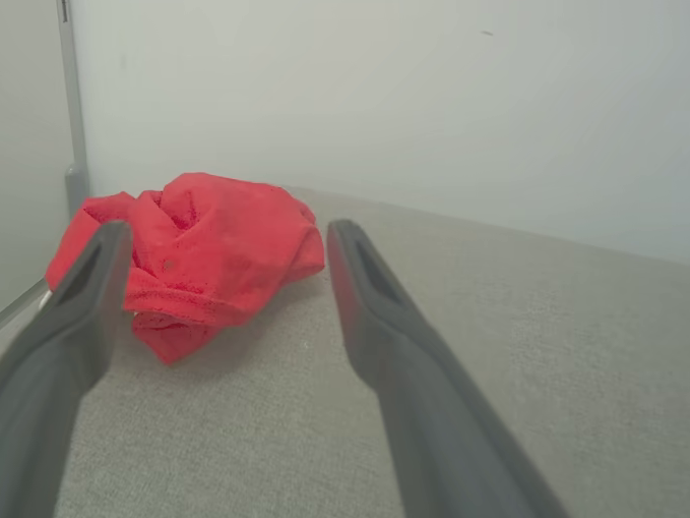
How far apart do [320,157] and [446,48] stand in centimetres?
21.7

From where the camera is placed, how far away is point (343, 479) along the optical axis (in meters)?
0.25

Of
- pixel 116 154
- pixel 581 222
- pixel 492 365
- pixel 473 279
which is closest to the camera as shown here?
pixel 492 365

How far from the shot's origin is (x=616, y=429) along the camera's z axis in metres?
0.29

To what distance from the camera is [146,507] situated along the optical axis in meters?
0.23

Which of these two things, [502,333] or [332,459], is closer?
[332,459]

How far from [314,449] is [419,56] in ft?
1.66

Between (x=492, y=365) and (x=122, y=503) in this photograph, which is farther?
(x=492, y=365)

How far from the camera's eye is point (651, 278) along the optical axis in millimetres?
430

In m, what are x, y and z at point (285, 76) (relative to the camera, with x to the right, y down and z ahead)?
(-0.080, -0.251, 0.663)

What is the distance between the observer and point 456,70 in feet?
2.02

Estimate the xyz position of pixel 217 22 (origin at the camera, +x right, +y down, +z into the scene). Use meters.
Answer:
(-0.172, -0.328, 0.644)

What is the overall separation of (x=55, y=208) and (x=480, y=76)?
0.69m

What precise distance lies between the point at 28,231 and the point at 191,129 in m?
0.32

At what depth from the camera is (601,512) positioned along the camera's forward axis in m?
0.26

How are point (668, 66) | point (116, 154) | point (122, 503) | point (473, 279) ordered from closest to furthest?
1. point (122, 503)
2. point (473, 279)
3. point (668, 66)
4. point (116, 154)

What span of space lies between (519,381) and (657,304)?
152 mm

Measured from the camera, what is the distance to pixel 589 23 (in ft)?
1.85

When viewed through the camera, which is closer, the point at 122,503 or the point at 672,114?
the point at 122,503

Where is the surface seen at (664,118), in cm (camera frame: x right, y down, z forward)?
(35.0, -15.7, 60.0)

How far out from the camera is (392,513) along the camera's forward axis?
0.24 m

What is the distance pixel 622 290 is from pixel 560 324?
0.08 meters

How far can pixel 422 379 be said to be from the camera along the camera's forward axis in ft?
0.25
